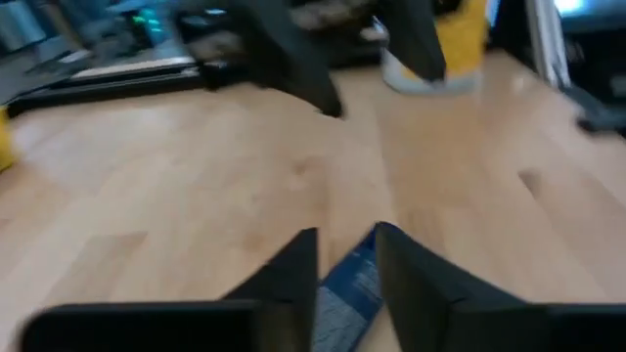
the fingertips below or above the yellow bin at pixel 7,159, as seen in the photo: below
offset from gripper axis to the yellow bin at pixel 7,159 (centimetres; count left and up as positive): [35.6, -4.3]
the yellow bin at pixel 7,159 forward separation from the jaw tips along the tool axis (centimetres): 24.0
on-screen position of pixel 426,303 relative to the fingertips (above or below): below
